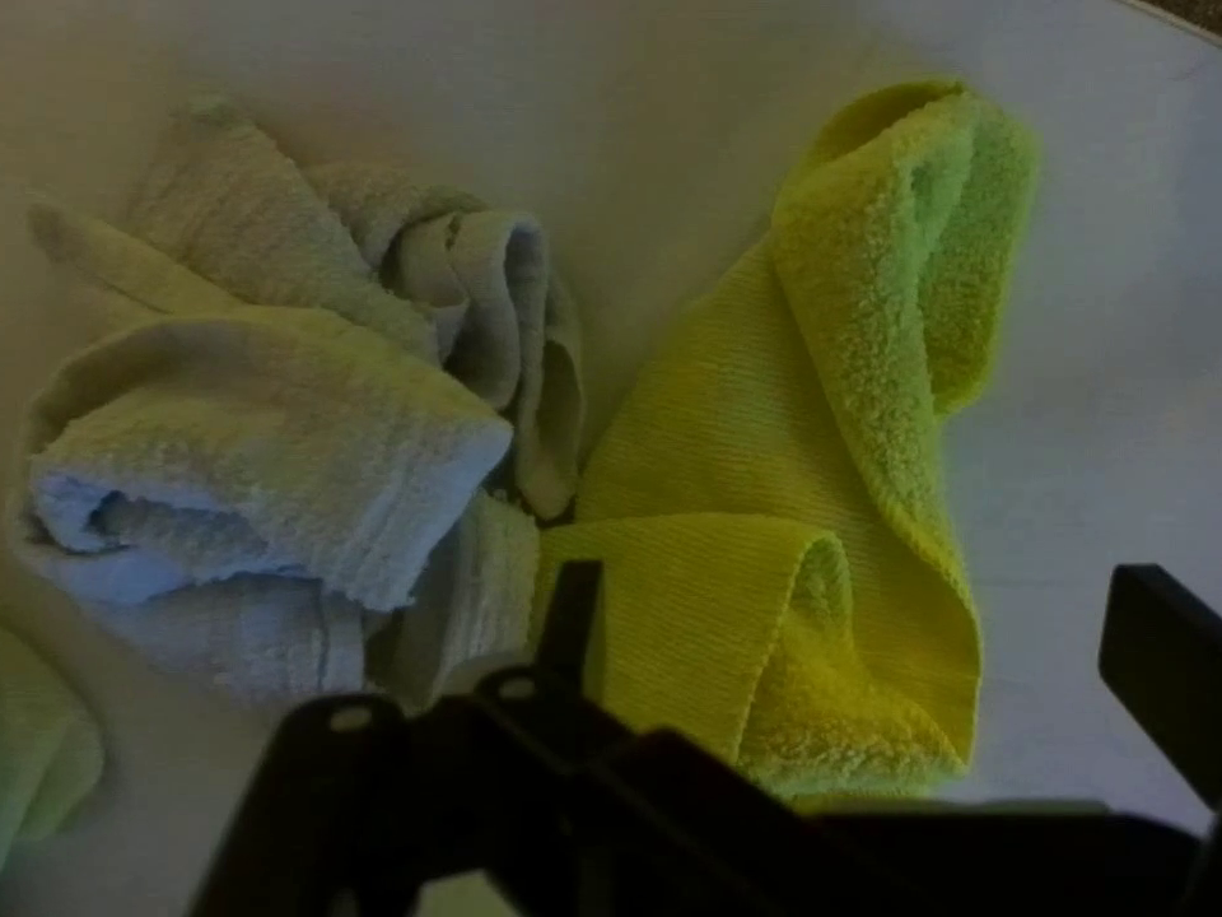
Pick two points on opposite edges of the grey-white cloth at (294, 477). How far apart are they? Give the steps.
Actual size ~ 14.3 cm
Edge pixels: (278, 706), (317, 168)
Apparent size = sqrt((317 - 278)**2 + (706 - 168)**2) = 539 px
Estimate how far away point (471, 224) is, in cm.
24.3
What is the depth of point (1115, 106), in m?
0.237
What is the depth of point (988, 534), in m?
0.257
